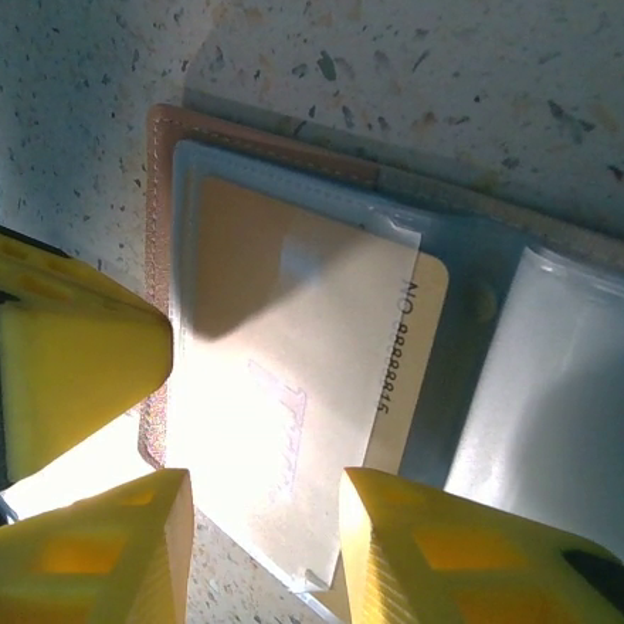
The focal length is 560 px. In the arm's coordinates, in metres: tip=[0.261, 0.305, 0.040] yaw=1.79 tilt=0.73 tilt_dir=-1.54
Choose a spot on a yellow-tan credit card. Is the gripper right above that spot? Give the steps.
Yellow-tan credit card: pixel (285, 356)
Spot straight below the gripper: (329, 446)
Error right in the image ≈ -0.011 m
Error up in the image ≈ 0.016 m
Image right, in the arm's axes = (cos(yaw), sin(yaw)) = (cos(1.79), sin(1.79)) = (-0.217, 0.976)
Image up, in the arm's axes = (-sin(yaw), cos(yaw)) = (-0.976, -0.217)
Move = error right × image right + error up × image up = -0.011 × (-0.217, 0.976) + 0.016 × (-0.976, -0.217) = (-0.013, -0.014) m
Goal = tip + move = (0.261, 0.305) + (-0.013, -0.014) = (0.248, 0.291) m
Distance to move = √((-0.013)² + (-0.014)²) = 0.019 m
Lined up (within 0.02 m)? 0.019 < 0.02, so yes
